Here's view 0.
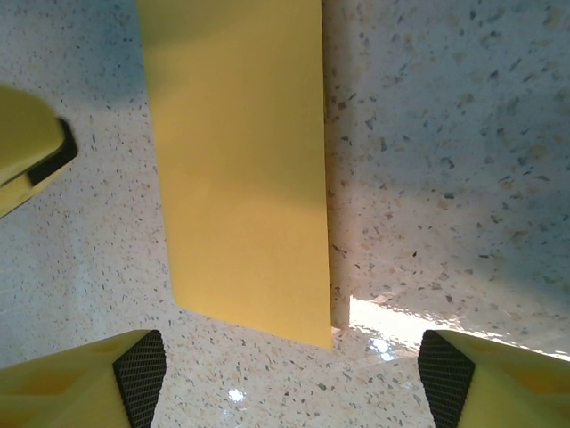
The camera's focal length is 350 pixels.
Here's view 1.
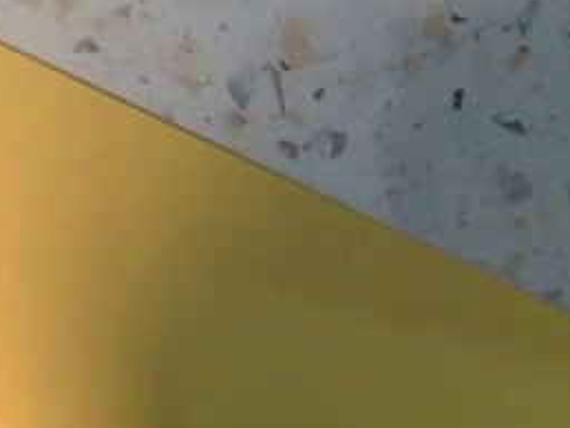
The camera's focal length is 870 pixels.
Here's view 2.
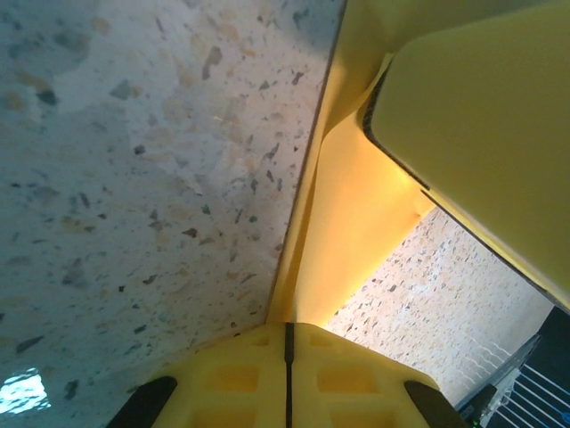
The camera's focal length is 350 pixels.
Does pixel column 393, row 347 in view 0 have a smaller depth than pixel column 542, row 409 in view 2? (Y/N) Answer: Y
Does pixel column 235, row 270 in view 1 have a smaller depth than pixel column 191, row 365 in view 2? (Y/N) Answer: N
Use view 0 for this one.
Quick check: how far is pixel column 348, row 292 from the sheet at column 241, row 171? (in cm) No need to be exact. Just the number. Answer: 7
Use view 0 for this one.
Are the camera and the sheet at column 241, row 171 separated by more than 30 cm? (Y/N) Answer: N
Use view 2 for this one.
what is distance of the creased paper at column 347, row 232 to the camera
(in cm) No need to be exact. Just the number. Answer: 9
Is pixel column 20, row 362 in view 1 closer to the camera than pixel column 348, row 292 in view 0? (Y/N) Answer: Y
